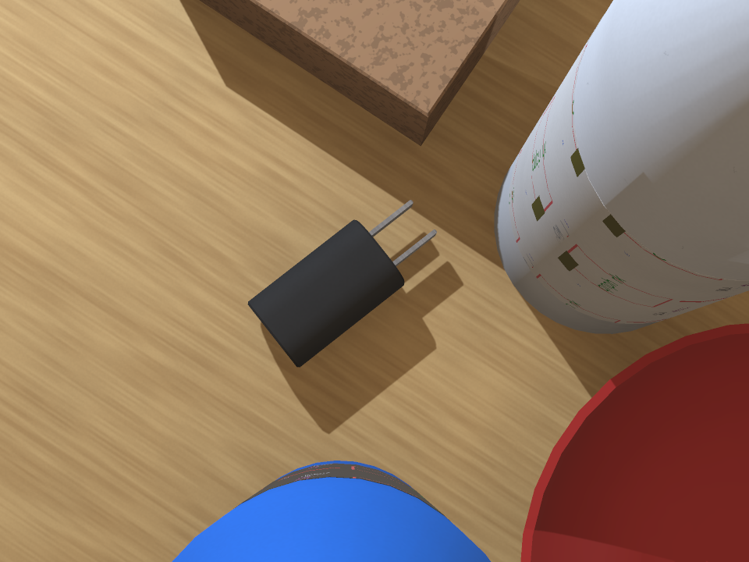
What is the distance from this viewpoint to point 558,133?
29.4 cm

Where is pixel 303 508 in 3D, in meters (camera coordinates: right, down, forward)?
(-0.013, 0.041, 0.219)

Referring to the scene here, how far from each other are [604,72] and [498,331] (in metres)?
0.186

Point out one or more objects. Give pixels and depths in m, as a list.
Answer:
- charger (331, 289): 0.397 m

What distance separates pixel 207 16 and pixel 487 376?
6.27 inches

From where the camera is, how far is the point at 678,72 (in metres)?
0.220

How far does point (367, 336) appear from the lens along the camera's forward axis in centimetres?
41.8

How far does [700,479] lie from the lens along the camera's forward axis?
41.0 cm

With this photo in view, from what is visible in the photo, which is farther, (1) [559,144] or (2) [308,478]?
(1) [559,144]

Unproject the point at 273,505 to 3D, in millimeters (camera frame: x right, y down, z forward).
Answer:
(-18, 41, 223)

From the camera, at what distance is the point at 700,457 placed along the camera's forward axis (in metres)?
0.411

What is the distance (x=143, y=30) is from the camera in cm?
42.9

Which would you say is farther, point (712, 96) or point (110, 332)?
point (110, 332)

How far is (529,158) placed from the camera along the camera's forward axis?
342mm

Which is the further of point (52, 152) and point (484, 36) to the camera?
point (52, 152)

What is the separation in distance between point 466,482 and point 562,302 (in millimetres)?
74

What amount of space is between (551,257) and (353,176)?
0.101 metres

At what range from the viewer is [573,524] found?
15.50 inches
